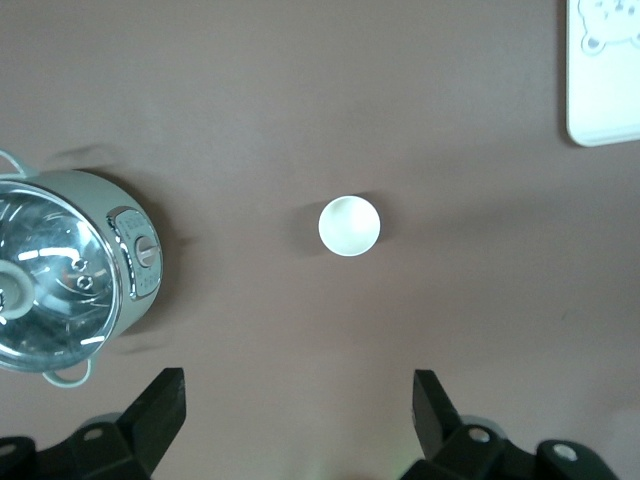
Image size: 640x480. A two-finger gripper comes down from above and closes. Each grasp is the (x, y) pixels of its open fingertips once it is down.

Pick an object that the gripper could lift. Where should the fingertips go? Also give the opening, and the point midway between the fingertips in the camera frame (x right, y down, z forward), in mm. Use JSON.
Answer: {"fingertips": [[317, 229], [380, 214]], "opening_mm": 90, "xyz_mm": [35, -30, 539]}

